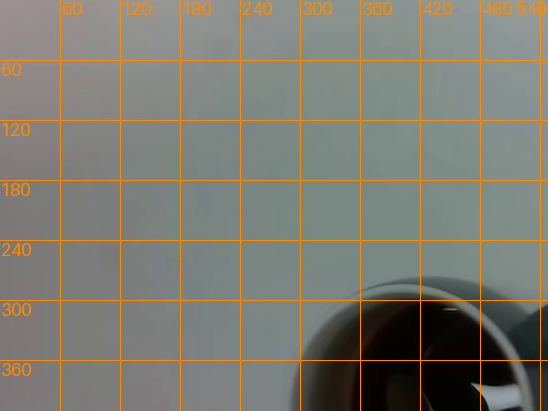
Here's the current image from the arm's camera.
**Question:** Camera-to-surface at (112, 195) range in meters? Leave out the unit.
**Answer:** 0.402

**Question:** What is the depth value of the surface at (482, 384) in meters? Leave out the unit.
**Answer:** 0.294

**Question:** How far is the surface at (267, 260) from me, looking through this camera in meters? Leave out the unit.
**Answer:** 0.358

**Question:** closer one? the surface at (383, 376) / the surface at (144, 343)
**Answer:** surface at (383, 376)

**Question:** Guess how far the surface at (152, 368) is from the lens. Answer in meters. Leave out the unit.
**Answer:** 0.373

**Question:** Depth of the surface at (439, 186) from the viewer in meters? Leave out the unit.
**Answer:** 0.330

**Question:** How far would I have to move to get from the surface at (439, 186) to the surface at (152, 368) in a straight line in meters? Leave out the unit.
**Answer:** 0.164

